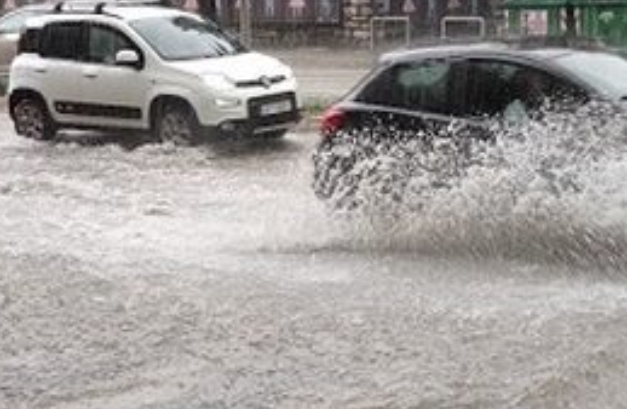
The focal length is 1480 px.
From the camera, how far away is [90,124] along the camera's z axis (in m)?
18.1

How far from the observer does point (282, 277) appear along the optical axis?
32.0 ft

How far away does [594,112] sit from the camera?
9.77 m

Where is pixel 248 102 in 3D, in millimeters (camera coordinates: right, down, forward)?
(-736, -1150, 16814)

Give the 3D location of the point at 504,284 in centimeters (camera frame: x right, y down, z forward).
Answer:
(118, 49, 911)

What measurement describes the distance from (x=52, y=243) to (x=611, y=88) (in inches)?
177

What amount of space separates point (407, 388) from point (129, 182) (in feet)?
27.4

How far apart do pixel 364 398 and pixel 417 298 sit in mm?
2102

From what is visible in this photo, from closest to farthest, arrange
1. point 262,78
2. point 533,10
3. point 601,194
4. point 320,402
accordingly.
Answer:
point 320,402
point 601,194
point 262,78
point 533,10

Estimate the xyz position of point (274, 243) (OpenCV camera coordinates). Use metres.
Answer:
(-0.29, 0.29, 11.04)

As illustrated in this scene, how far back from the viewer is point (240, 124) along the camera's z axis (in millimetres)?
16853

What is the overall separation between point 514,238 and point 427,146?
3.61 feet

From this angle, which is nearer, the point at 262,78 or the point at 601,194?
the point at 601,194

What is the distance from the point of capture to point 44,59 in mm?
18539

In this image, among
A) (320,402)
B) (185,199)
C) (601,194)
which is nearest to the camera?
(320,402)

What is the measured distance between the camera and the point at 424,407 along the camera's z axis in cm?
661

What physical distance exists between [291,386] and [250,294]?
7.24 feet

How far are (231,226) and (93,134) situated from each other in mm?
7565

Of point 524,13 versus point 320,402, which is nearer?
point 320,402

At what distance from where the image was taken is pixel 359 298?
29.4 ft

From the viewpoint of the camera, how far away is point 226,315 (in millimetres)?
8690

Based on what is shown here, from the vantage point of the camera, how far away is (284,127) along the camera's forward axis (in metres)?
17.3

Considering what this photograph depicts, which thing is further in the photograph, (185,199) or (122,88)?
(122,88)
